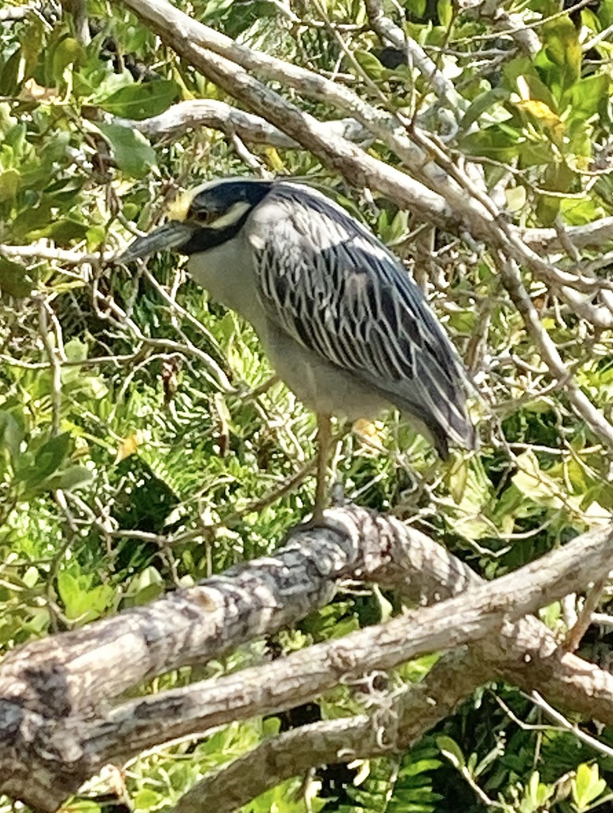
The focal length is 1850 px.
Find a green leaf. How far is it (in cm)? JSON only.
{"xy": [141, 99], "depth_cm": 164.9}
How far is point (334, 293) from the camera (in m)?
2.123
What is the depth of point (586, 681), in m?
1.880
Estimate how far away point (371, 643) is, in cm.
159.2
